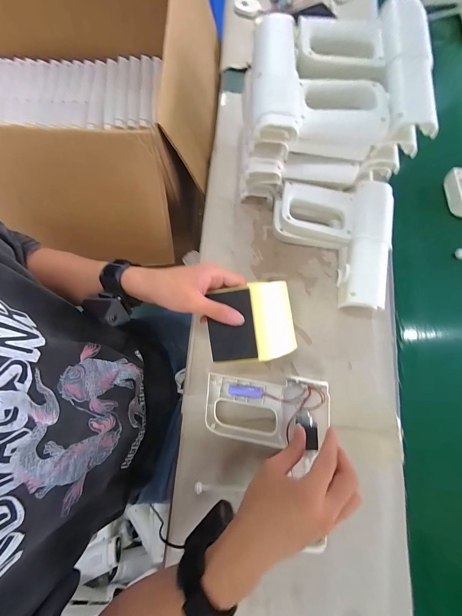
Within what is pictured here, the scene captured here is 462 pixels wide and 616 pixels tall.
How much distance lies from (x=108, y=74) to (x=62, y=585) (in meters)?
1.000

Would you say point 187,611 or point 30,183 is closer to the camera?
point 187,611

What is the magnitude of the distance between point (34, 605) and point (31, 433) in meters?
0.163

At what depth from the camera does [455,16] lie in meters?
0.553

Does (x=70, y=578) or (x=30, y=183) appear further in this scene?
(x=30, y=183)

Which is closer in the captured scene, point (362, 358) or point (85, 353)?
point (85, 353)

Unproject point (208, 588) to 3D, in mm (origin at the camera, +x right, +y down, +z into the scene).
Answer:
(-21, 259, 209)

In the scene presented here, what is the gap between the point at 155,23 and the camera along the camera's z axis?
1.943ft

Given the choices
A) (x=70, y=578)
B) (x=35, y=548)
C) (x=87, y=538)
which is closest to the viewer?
(x=35, y=548)

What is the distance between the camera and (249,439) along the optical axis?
1.107ft

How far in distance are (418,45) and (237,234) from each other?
33.7 centimetres

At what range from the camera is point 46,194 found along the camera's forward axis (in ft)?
1.235

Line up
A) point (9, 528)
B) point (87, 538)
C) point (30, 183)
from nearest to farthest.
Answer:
1. point (9, 528)
2. point (87, 538)
3. point (30, 183)

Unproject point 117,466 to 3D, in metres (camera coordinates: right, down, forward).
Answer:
(-0.182, 0.253, 0.366)

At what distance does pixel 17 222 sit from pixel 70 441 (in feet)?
1.175

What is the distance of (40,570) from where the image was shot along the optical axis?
8.48 inches

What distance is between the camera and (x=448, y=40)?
1.906 feet

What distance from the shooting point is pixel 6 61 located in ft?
2.000

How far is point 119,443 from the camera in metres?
0.355

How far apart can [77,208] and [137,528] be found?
0.884 meters

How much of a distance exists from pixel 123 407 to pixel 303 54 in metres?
0.586

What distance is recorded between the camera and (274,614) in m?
0.311

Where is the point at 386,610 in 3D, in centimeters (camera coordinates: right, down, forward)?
(22.4, 43.6, 32.8)
